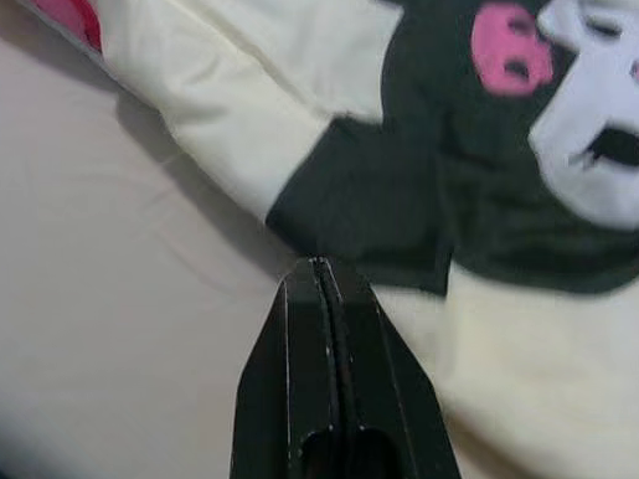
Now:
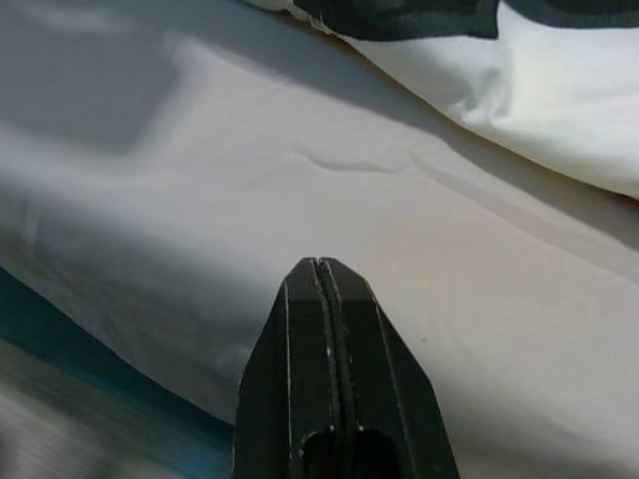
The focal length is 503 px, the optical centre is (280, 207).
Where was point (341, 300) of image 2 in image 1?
on the gripper
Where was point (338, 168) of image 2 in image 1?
hidden
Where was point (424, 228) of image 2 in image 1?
hidden
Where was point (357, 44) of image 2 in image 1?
hidden
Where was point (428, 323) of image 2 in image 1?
out of view
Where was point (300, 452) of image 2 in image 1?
on the gripper
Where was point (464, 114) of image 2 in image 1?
hidden
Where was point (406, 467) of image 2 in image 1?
on the gripper
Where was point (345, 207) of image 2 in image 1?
hidden
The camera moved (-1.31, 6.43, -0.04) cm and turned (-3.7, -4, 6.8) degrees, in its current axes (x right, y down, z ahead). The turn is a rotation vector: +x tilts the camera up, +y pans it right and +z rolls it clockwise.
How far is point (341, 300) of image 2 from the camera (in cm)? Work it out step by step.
Match in image 1: it moves with the camera, so can't triangulate
Depth ≈ 8.5 cm
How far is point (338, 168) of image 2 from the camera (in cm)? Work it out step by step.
Match in image 1: hidden, so can't triangulate
Depth ≈ 17.7 cm
